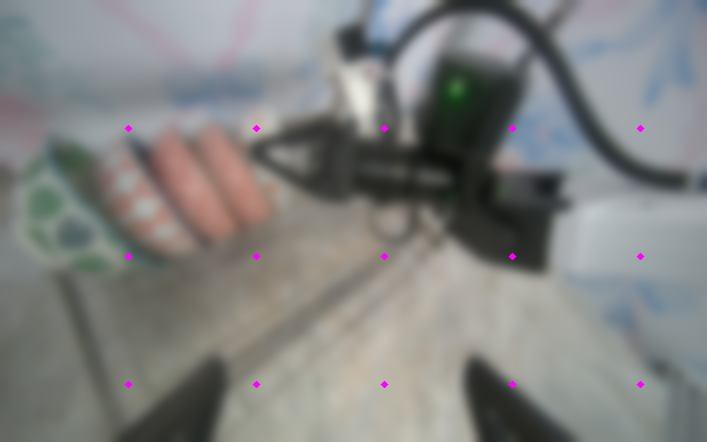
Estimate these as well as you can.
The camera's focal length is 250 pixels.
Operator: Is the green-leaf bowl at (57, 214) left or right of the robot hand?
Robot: left
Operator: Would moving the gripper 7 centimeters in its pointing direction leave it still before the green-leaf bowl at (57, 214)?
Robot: Yes
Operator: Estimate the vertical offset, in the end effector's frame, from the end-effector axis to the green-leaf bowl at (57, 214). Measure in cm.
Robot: up by 2.1
